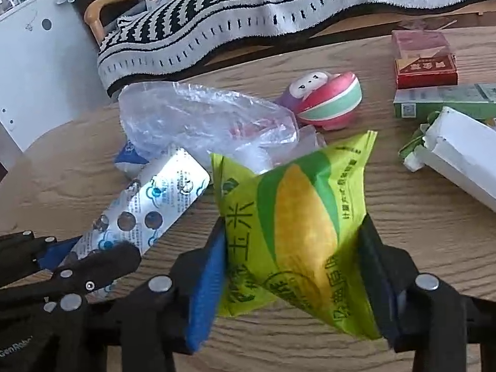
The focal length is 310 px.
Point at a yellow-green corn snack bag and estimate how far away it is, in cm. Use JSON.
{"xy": [297, 222], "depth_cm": 9.6}
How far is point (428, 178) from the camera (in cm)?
19.1
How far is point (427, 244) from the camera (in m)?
0.158
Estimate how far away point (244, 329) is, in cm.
15.2
